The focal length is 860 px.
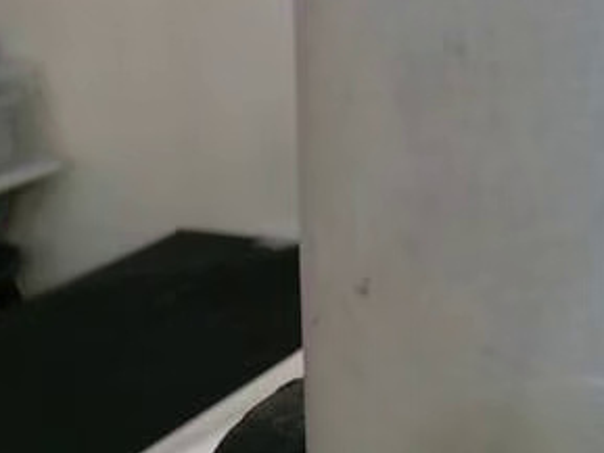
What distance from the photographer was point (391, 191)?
56mm

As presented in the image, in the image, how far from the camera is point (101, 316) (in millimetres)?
878

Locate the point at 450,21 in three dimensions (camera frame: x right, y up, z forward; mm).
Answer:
(9, 13, 54)

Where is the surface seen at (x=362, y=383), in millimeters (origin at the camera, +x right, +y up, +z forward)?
(4, -11, 57)

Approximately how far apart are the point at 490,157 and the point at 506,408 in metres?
0.016

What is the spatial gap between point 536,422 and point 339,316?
0.050 ft

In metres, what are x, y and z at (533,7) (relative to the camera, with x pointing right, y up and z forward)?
(0.014, 0.013, 0.052)

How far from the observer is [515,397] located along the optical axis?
0.170 feet

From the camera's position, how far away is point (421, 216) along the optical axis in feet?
0.179

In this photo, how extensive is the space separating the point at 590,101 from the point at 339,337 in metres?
0.023

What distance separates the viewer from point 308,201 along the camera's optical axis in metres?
0.063

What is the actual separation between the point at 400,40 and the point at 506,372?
22 mm

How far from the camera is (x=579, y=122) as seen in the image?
0.051 metres

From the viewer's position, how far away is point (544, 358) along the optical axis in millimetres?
51

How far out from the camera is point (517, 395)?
5.2cm

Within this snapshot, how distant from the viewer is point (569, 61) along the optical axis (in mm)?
51

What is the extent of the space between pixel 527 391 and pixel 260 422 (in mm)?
31

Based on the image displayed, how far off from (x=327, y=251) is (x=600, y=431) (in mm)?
22
